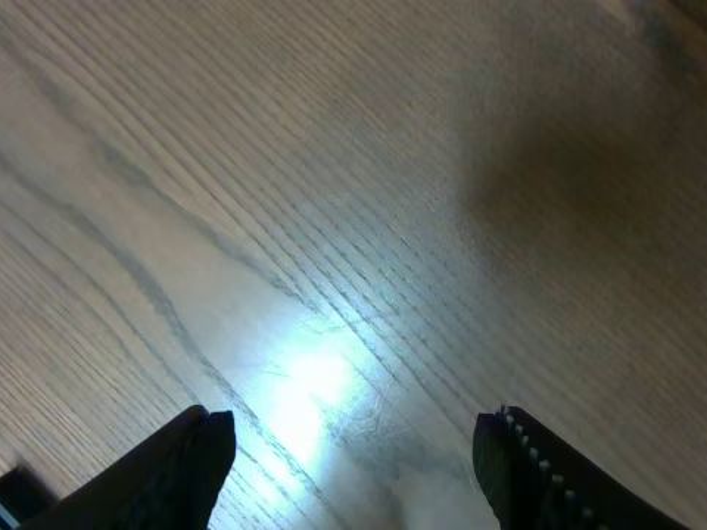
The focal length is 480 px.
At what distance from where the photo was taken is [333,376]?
0.24m

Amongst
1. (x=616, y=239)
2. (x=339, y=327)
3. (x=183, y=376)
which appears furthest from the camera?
(x=183, y=376)

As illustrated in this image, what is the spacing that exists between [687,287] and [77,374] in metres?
0.31

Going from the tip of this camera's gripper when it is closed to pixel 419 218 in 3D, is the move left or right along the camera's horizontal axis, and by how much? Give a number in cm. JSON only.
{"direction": "right", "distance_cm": 3.0}

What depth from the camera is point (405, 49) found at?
212 mm

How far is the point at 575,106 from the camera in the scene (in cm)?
19.9

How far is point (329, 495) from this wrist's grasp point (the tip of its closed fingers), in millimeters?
171

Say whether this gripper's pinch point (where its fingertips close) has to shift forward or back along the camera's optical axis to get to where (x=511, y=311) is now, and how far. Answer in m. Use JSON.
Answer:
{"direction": "forward", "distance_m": 0.119}

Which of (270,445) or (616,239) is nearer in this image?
(616,239)

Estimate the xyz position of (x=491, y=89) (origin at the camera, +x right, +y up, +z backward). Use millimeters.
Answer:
(59, 76, -206)

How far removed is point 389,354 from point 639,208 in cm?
12.6

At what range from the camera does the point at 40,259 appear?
266 mm

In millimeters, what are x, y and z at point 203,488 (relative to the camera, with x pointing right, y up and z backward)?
(-30, -45, -95)

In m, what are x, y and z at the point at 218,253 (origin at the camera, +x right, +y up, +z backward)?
(-0.068, 0.006, -0.242)

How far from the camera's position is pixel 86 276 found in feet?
0.85

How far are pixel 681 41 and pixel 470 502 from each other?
0.722 ft

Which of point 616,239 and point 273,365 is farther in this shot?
point 273,365

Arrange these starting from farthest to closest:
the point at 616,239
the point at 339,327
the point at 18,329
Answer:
the point at 18,329 → the point at 339,327 → the point at 616,239

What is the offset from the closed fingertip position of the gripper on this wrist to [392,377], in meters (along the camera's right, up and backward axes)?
(0.019, -0.020, -0.134)

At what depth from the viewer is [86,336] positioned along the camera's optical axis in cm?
26.5

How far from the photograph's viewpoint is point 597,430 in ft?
0.69

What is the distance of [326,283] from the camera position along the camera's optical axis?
0.23 m

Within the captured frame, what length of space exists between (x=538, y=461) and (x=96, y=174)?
10.00 inches

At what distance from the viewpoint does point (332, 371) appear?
0.773ft

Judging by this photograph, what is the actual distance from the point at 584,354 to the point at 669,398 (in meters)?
0.04
